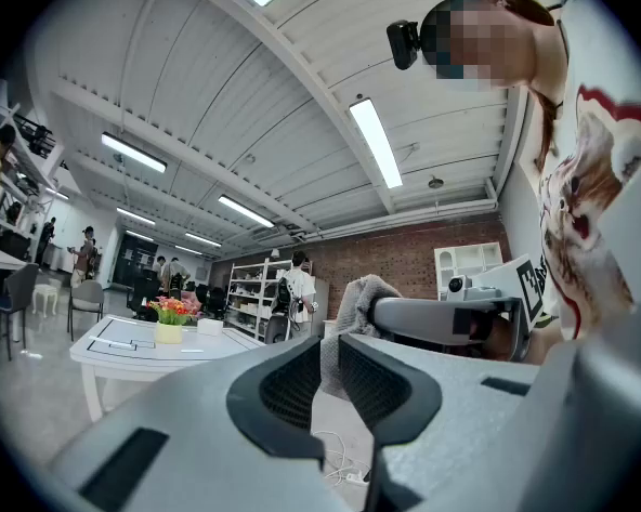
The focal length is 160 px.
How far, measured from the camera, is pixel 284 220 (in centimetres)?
407.5

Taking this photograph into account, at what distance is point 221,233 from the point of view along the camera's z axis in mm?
5149

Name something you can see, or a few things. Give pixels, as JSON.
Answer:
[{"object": "cloth", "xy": [330, 369]}]

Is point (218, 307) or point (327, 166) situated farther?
point (218, 307)

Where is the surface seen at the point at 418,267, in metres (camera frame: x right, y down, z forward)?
(1.729, 0.213, 2.617)

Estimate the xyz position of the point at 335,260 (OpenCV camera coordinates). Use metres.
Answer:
(0.332, 0.099, 3.695)

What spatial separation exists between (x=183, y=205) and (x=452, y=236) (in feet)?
19.056

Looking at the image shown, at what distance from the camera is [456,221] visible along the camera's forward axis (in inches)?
93.49

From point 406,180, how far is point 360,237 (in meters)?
1.539

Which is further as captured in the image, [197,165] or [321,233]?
[321,233]

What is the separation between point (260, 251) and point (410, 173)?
4.945 metres

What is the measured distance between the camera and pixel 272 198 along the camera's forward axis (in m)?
3.107

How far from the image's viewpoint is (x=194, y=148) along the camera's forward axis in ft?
6.179

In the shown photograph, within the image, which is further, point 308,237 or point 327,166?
point 308,237

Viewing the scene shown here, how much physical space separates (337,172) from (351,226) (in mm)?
1228

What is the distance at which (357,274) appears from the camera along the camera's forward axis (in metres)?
3.277

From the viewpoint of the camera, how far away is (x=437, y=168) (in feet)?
6.159

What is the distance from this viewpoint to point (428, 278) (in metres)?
2.471
